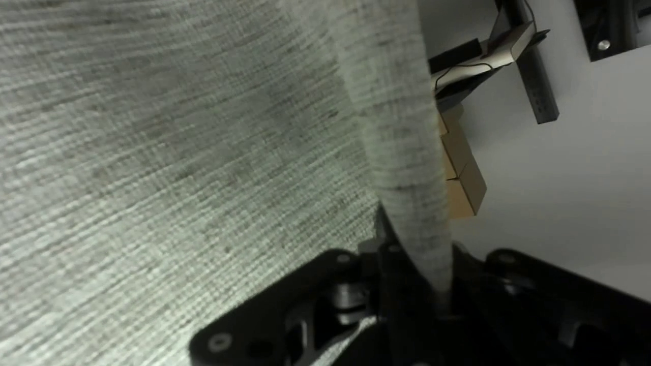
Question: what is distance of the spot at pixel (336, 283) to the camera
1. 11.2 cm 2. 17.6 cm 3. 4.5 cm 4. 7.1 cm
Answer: 1

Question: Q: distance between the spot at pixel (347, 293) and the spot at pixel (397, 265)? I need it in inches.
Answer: 0.7 in

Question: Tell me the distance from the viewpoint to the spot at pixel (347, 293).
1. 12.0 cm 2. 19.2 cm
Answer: 1

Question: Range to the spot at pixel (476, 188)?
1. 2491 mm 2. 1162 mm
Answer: 2

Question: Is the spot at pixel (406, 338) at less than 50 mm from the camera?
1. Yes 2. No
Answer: 2

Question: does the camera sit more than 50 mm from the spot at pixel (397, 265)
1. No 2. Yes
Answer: 2

